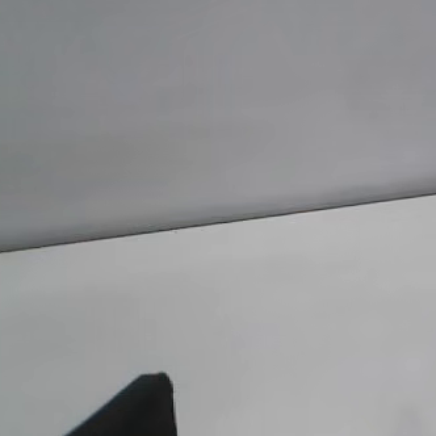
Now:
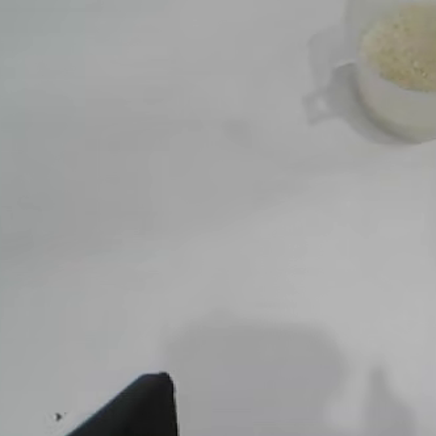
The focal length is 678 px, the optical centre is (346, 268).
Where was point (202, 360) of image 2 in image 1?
out of view
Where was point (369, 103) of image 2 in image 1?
out of view
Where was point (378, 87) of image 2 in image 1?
out of view
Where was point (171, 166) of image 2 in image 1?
out of view
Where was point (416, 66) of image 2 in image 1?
out of view
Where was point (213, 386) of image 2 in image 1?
out of view
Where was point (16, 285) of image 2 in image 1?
out of view
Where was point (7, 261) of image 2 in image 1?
out of view
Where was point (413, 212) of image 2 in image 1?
out of view
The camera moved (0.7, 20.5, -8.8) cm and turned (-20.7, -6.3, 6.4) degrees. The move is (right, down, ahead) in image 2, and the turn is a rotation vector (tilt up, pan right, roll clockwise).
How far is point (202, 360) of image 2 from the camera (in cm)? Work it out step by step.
Match in image 1: out of view, so can't triangulate
Estimated depth ≈ 33.5 cm
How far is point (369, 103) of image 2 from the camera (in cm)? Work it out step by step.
Match in image 1: out of view, so can't triangulate
Estimated depth ≈ 33.8 cm
